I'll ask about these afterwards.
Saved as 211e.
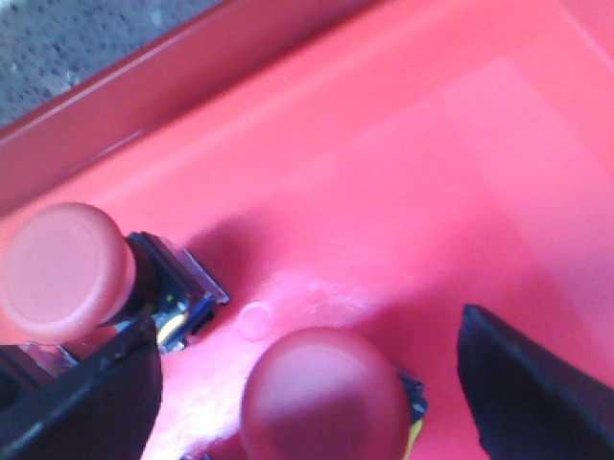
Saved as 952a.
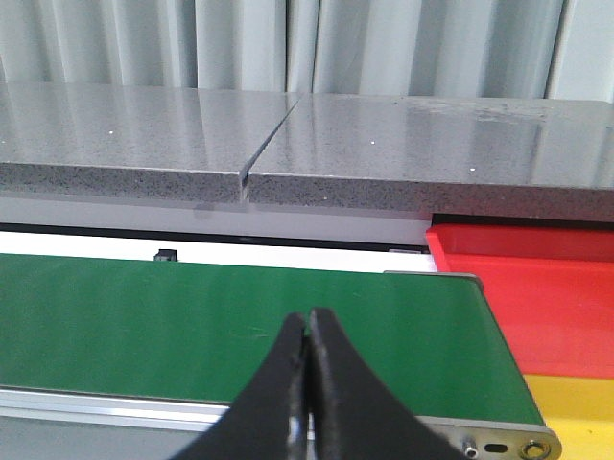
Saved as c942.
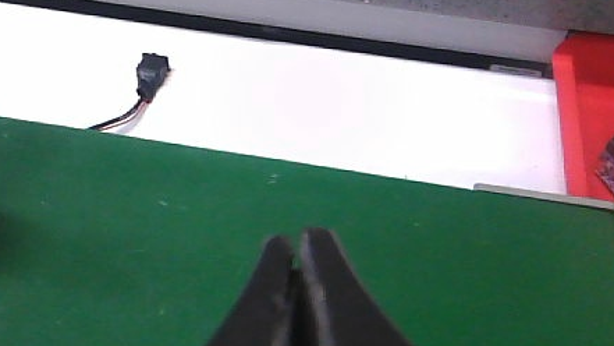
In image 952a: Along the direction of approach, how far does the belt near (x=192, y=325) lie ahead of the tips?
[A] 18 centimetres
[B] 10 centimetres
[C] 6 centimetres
A
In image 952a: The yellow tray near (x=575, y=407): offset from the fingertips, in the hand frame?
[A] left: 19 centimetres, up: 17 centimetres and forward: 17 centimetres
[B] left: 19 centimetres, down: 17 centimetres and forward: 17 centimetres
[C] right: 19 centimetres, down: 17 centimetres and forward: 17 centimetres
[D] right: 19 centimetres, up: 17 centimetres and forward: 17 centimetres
C
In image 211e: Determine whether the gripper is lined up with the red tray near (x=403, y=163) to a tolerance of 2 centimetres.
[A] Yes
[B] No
B
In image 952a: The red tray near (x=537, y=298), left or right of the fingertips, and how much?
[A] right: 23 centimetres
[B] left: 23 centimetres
A
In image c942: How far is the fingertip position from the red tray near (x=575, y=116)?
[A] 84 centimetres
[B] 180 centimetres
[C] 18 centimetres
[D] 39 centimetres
D
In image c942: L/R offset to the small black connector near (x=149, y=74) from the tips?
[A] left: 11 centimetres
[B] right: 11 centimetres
A
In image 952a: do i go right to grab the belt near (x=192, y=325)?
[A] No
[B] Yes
A
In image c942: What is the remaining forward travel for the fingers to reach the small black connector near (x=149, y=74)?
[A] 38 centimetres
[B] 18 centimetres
A
